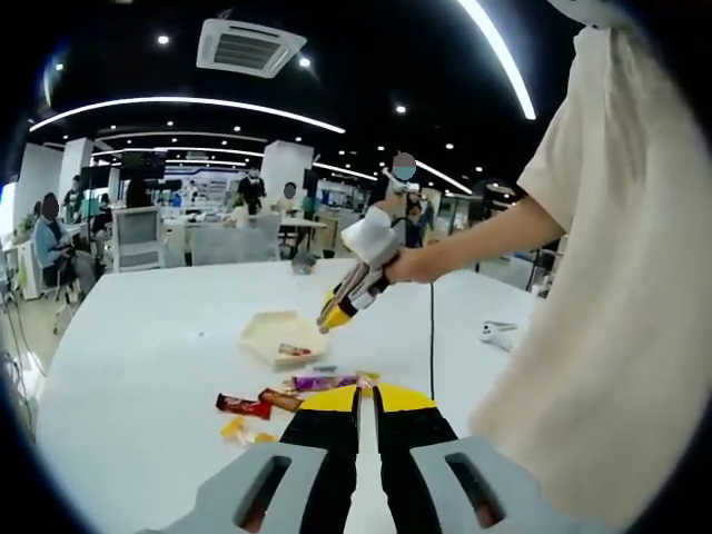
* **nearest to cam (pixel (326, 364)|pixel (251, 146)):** Pixel (326, 364)
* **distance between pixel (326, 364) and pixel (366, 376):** 0.095 metres
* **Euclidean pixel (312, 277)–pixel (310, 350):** 0.565 metres
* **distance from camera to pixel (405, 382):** 0.469 metres
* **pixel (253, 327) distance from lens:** 0.527 metres
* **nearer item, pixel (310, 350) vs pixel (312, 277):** Pixel (310, 350)
